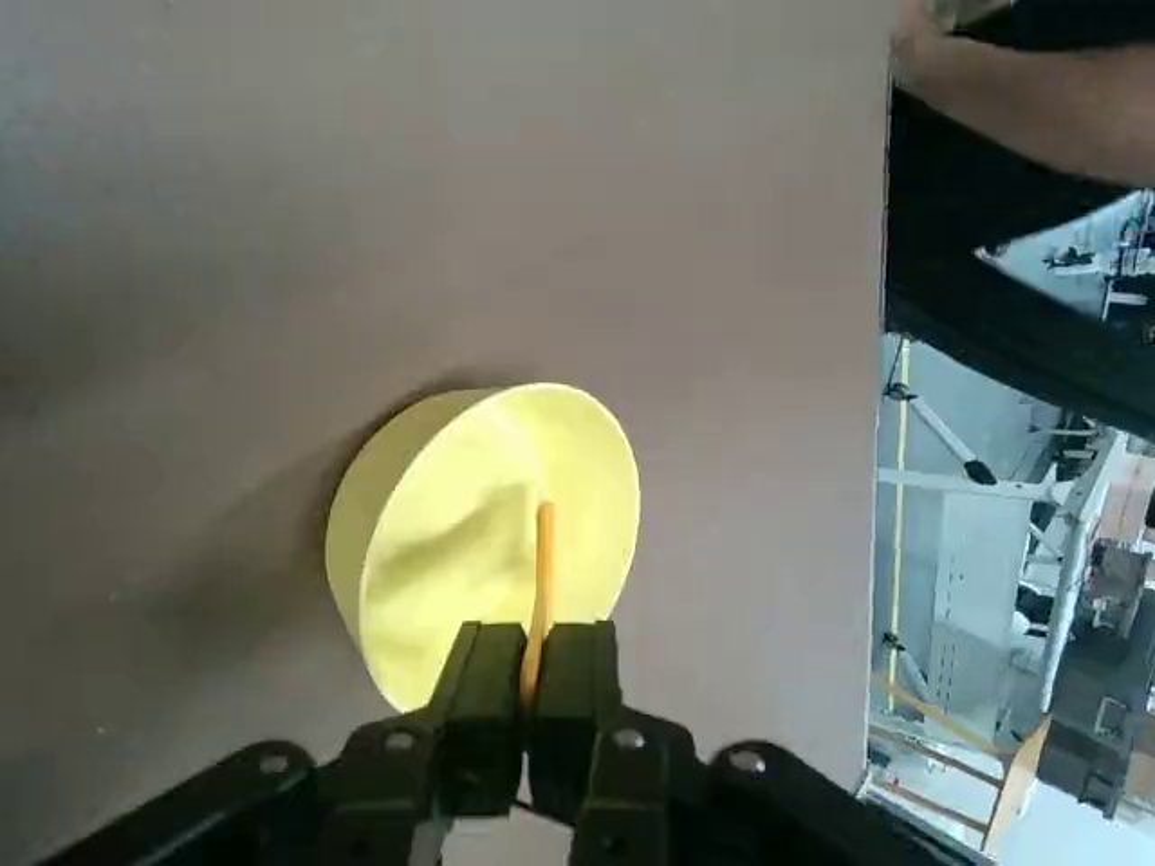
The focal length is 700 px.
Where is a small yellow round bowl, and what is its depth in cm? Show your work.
Location: (435, 506)
Endpoints: (334, 594), (632, 453)
Span in the image = √((632 - 334)² + (594 - 453)²) = 330 px
Physical span ≈ 11.2 cm
Distance = focal length × physical span / span in the image = 700 × 11.2 / 330 = 23.8 cm
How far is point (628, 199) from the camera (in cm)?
29.2
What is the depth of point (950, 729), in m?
2.478
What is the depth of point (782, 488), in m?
0.458
